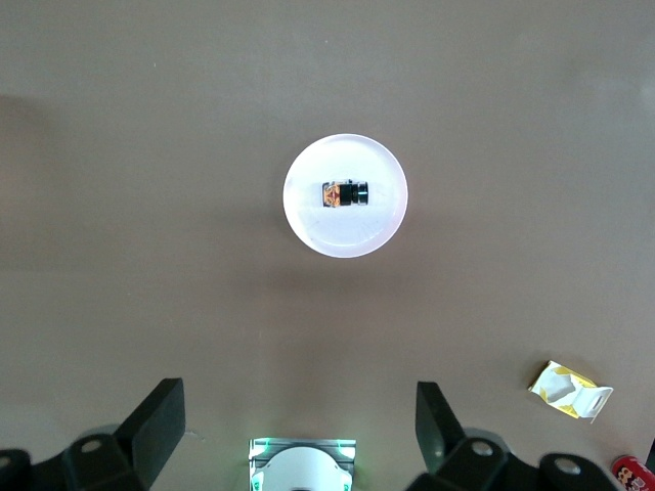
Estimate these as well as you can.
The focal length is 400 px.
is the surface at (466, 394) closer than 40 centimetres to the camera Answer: Nope
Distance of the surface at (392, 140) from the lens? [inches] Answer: 23.1 inches
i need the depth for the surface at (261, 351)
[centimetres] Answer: 67.2 centimetres
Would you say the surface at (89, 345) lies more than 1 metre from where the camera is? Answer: Nope
